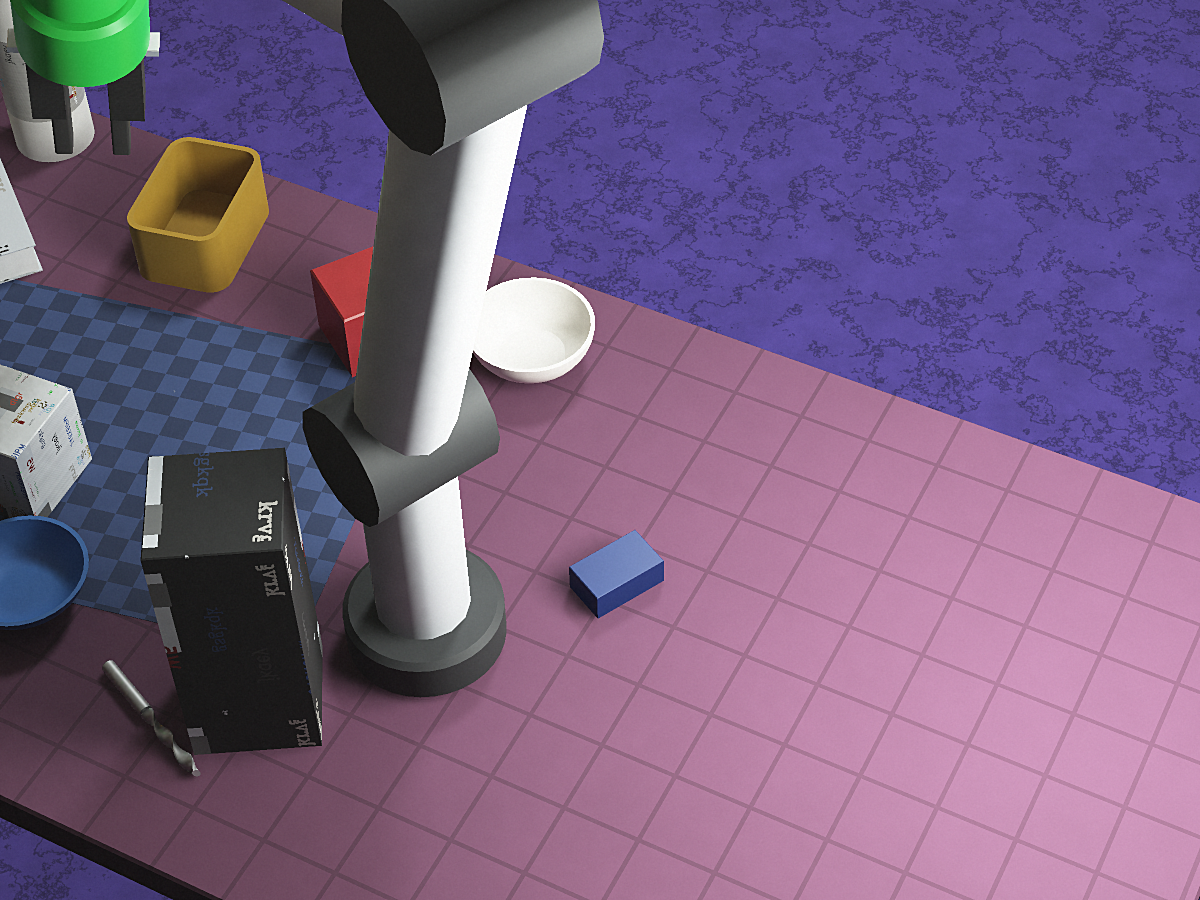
The camera is separated from the surface at x=591, y=632 by 1.47 m.
In this image, the depth of the surface at x=59, y=84 is roughly 1.46 m.
The surface at x=343, y=348 and the block near x=616, y=573 are 0.27 m apart.
Along the camera's viewing axis, the bin near x=198, y=214 is 1.73 m out.
Between the surface at x=748, y=311 and the bowl near x=533, y=330, the lens is nearest to the bowl near x=533, y=330.
